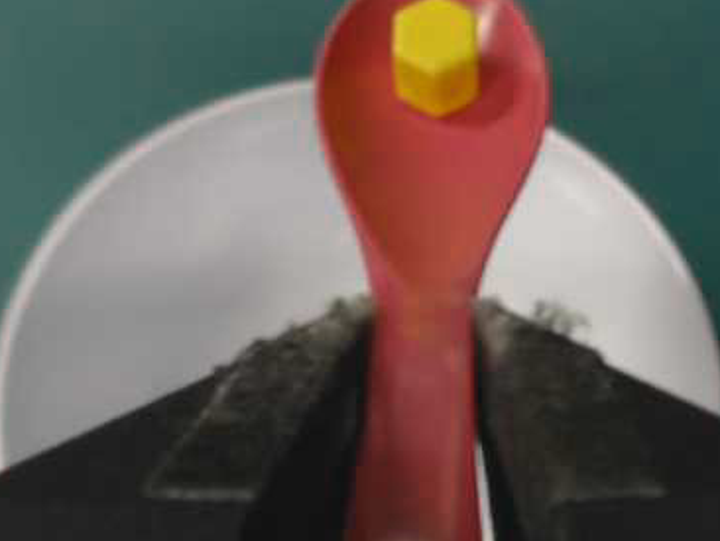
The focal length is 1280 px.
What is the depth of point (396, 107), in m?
0.177
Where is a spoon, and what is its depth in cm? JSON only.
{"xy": [433, 181], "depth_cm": 16.8}
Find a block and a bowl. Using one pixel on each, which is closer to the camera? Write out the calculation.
Block: pixel (435, 54), depth ≈ 17.0 cm
Bowl: pixel (178, 280), depth ≈ 30.9 cm
Depths: 17.0 < 30.9
Answer: block
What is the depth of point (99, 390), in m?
0.290
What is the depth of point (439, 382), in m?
0.139
